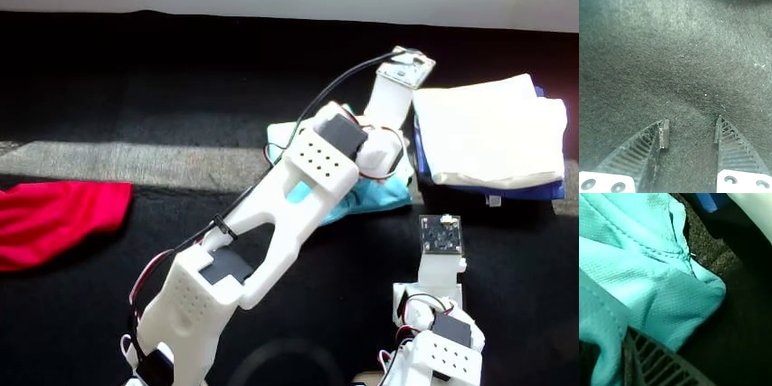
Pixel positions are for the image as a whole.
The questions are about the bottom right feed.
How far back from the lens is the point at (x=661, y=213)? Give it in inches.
7.9 in

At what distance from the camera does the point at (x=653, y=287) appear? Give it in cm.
18.8 cm

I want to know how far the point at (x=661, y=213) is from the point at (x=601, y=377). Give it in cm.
10.3 cm

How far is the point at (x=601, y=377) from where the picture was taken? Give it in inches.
4.8 in

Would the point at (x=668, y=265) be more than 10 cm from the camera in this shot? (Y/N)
Y

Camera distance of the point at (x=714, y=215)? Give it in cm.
20.6 cm

